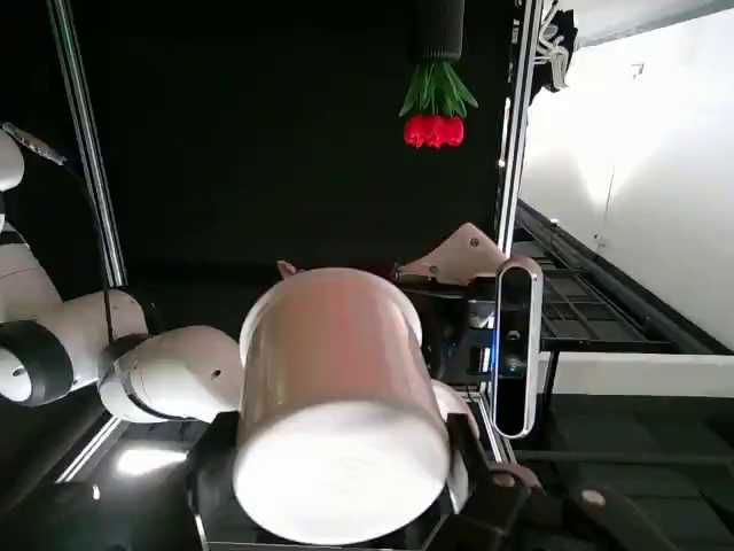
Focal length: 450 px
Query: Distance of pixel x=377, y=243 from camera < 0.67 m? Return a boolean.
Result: false
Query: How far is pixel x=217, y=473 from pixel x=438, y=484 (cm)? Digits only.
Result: 6.3
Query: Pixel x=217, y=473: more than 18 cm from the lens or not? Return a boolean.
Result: false
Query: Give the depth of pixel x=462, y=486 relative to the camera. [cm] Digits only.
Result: 11.6
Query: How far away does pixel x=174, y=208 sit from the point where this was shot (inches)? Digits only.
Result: 51.0
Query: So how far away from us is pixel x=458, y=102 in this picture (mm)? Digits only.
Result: 773
